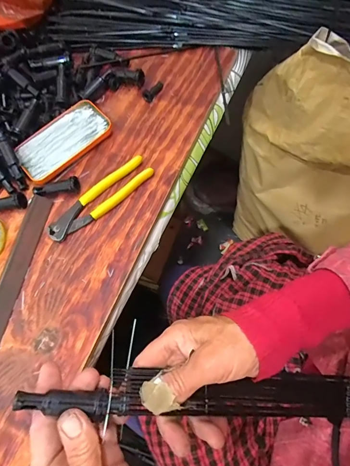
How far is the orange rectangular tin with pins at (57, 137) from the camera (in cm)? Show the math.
Edges: (24, 171), (103, 113)
Real size across the view ≈ 14.9 cm
Size in pixels = √((103 − 24)² + (171 − 113)²) = 98 px
Focal length ≈ 320 px
Distance = focal length × real size ÷ size in pixels = 320 × 14.9 ÷ 98 = 48.7 cm
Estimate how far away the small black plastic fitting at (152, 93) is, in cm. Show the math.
Edges: (160, 81), (144, 99)
Real size across the view ≈ 3.8 cm
Size in pixels = √((160 − 144)² + (99 − 81)²) = 24 px
Distance = focal length × real size ÷ size in pixels = 320 × 3.8 ÷ 24 = 50.7 cm
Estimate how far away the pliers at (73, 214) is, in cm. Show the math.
Edges: (52, 240), (148, 167)
Real size across the view ≈ 16.8 cm
Size in pixels = √((148 − 52)² + (240 − 167)²) = 121 px
Distance = focal length × real size ÷ size in pixels = 320 × 16.8 ÷ 121 = 44.4 cm
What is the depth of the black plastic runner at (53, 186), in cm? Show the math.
Edges: (33, 193), (80, 183)
Real size across the view ≈ 6.8 cm
Size in pixels = √((80 − 33)² + (193 − 183)²) = 48 px
Distance = focal length × real size ÷ size in pixels = 320 × 6.8 ÷ 48 = 45.3 cm
